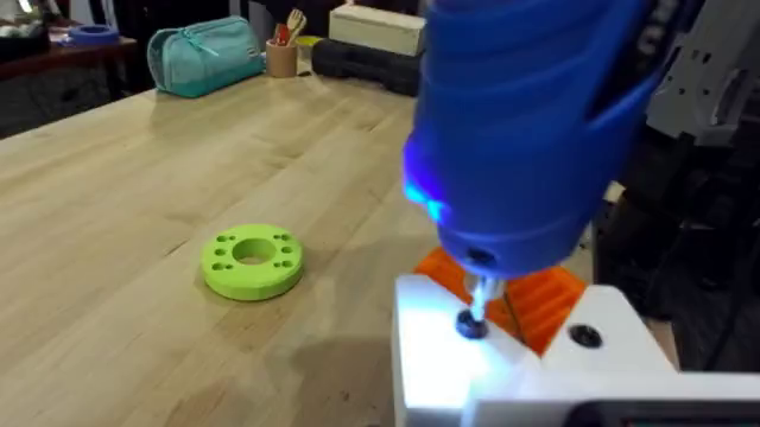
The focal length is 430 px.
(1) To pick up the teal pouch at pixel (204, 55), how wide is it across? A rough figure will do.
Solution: Looks like 12 cm.
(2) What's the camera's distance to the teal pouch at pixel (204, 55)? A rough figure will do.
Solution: Its depth is about 72 cm.
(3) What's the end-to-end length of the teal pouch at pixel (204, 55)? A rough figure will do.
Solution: 20 cm.
